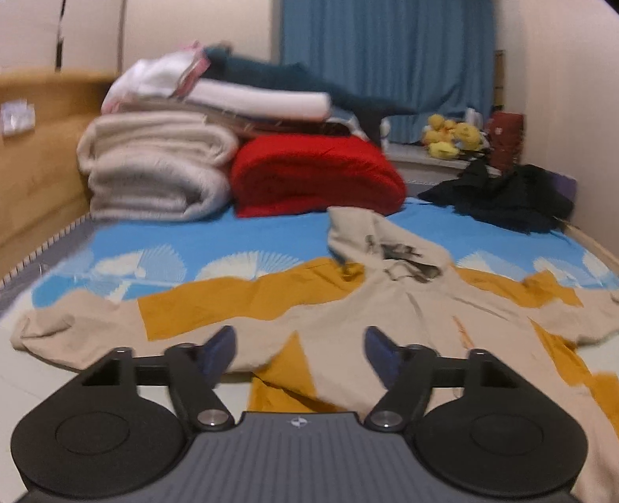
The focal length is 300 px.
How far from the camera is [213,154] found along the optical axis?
34.91 inches

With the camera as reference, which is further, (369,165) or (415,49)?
(415,49)

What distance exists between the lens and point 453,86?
1795 mm

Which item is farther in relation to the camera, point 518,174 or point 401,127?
point 401,127

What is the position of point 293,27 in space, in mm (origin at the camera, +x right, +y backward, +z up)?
(-103, -1615, 1577)

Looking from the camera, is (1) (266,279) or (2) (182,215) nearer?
(1) (266,279)

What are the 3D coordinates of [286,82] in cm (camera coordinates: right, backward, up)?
(-8.2, -95.2, 62.4)

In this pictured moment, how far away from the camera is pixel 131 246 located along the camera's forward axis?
726 mm

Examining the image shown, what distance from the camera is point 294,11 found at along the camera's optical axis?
1559 mm

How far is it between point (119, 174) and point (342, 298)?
33.18 inches

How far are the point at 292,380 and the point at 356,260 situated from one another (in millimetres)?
308

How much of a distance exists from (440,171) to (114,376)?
1.599 meters

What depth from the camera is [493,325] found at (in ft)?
1.544

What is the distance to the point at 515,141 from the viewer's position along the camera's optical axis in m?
1.282

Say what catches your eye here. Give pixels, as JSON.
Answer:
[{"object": "bed", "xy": [52, 384]}]

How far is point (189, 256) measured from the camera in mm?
700

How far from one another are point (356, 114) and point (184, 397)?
1.135m

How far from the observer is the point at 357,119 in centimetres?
104.7
